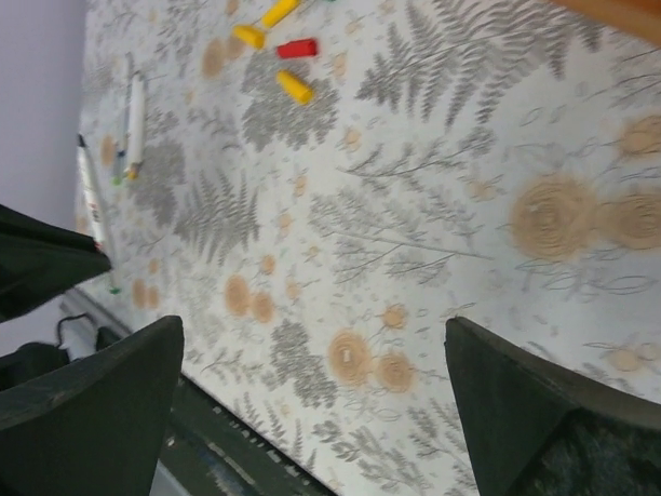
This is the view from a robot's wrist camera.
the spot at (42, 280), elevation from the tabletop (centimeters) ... 17
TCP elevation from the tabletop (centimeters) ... 16
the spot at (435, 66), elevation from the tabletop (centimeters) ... 0
